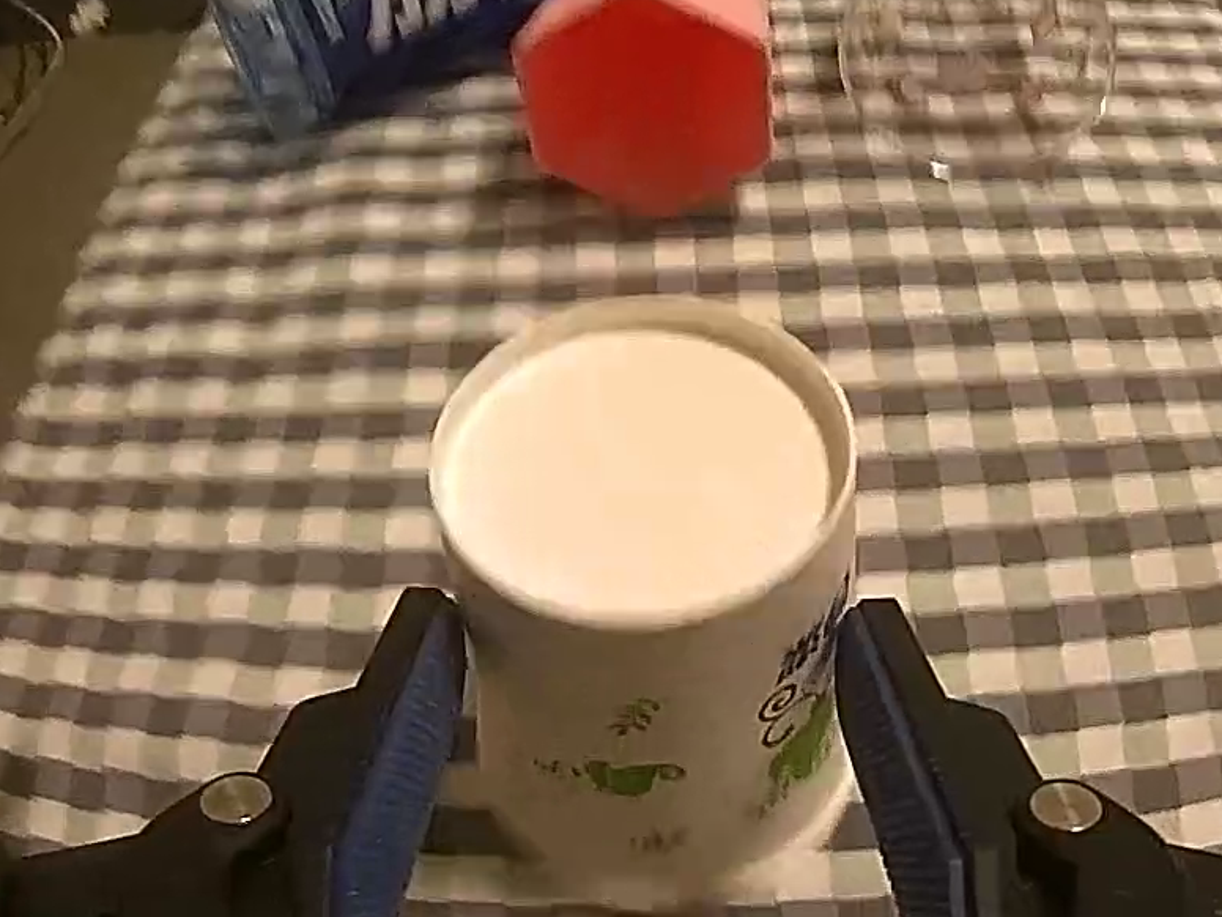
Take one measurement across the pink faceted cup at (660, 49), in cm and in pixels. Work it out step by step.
True span ≈ 6.1 cm
Edge pixels: (512, 57), (768, 44)
Apparent span = √((768 − 512)² + (57 − 44)²) = 256 px
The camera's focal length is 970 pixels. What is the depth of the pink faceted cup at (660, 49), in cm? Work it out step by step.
Depth = focal length × true span ÷ apparent span = 970 × 6.1 ÷ 256 = 23.1 cm
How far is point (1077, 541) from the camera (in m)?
0.190
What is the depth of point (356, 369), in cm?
23.2
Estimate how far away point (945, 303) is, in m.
0.230
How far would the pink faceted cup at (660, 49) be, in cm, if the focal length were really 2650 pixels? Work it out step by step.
Depth = focal length × true span ÷ apparent span = 2650 × 6.1 ÷ 256 = 63.1 cm
